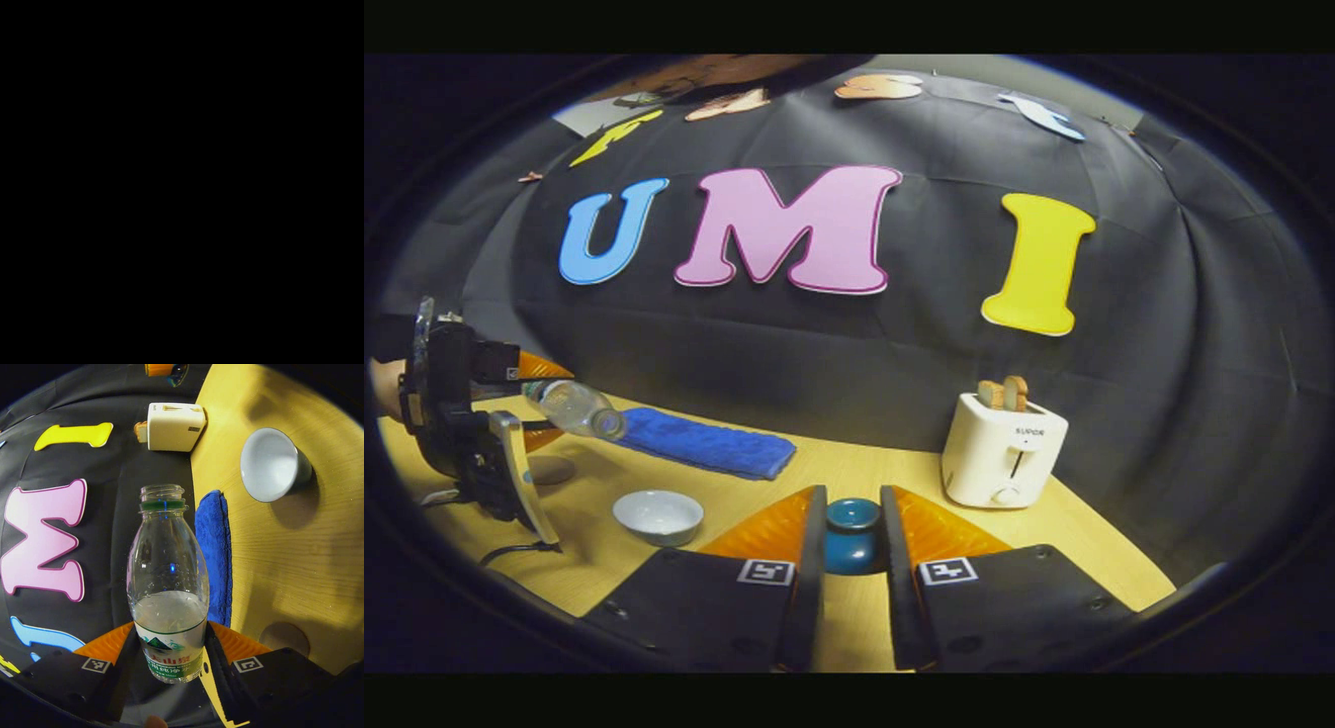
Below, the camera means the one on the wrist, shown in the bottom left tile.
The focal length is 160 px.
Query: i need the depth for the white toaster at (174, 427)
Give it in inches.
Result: 13.4 in.
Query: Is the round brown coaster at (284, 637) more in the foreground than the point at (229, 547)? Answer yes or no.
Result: Yes.
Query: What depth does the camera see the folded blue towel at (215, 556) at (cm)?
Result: 31.9 cm.
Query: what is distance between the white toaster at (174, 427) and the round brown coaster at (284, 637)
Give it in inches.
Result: 21.8 in.
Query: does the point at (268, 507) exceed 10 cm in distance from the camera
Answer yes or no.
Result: Yes.
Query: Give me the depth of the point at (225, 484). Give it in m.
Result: 0.305 m.
